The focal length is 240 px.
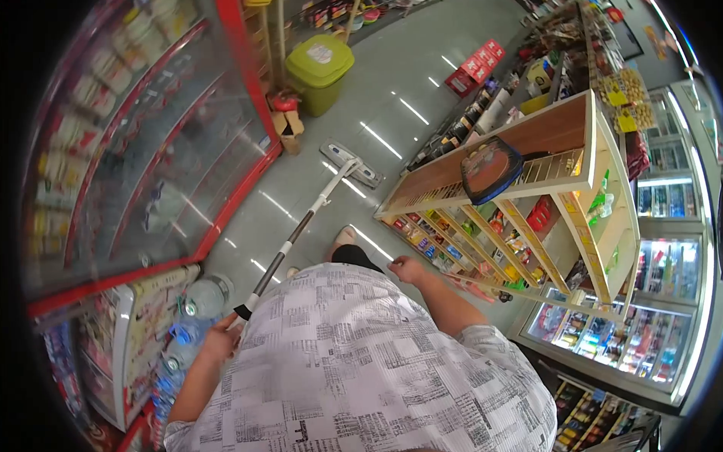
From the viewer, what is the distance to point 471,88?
63.39 inches

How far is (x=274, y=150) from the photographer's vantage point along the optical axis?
4.245ft

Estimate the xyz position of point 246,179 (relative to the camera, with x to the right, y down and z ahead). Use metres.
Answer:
(-0.695, -0.280, 1.280)

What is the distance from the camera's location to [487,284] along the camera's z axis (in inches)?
48.50

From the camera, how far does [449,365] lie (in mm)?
216

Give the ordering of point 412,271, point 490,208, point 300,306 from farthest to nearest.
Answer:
point 490,208 > point 412,271 > point 300,306

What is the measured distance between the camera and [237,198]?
1.36 m

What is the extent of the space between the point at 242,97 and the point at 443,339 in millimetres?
992

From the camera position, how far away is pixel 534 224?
1.951 feet

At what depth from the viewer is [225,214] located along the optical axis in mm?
1380

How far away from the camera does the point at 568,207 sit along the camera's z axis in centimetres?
36.9

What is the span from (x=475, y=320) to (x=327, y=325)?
375mm

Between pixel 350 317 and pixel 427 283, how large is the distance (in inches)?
13.97

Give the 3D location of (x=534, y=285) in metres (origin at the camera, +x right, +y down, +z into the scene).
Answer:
(0.762, 0.266, 0.812)

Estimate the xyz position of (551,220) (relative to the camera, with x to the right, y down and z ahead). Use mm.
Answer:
(632, -20, 595)

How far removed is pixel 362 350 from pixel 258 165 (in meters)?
1.29

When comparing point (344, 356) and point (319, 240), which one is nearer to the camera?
point (344, 356)

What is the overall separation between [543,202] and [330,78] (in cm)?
107.9

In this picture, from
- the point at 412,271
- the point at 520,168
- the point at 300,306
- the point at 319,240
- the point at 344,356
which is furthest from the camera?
the point at 319,240

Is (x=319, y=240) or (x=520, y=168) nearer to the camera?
(x=520, y=168)

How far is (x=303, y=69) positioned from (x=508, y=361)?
134.8cm

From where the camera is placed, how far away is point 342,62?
100.1 cm

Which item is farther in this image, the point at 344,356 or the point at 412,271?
the point at 412,271
